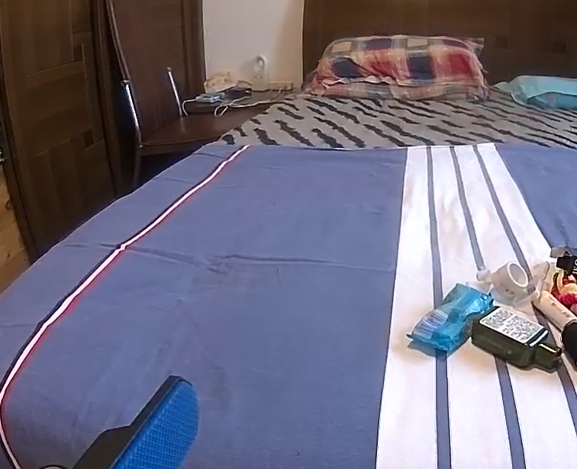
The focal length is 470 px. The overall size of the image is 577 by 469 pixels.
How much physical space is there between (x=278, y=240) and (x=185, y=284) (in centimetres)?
15.3

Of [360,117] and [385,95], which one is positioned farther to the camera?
[385,95]

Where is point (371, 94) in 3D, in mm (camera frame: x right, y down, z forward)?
(288, -514, 1647)

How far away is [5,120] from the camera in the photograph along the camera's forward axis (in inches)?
48.95

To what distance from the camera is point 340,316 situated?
0.473 meters

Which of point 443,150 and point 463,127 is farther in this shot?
point 463,127

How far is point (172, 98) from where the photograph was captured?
1.976m

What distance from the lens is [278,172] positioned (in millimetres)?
937

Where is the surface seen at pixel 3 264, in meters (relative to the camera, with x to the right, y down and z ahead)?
(-0.937, 0.085, 1.322)

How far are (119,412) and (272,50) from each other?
206.7 cm

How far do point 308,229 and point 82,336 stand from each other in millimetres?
344

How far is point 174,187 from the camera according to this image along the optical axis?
0.899 metres

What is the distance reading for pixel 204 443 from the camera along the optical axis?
34.3 centimetres

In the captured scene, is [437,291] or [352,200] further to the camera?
[352,200]

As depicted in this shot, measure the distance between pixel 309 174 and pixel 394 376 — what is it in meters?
0.590

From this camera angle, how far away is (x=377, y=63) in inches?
64.90

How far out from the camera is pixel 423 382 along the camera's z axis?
0.366m

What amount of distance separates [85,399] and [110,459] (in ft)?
1.205

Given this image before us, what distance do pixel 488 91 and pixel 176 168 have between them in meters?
1.193

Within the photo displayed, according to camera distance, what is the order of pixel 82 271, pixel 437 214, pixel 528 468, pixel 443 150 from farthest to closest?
1. pixel 443 150
2. pixel 437 214
3. pixel 82 271
4. pixel 528 468

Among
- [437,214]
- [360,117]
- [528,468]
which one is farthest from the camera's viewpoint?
[360,117]

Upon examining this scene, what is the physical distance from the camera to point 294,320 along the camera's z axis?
47.6 cm

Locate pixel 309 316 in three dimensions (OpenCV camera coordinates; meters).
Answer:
(0.021, 0.084, 0.481)
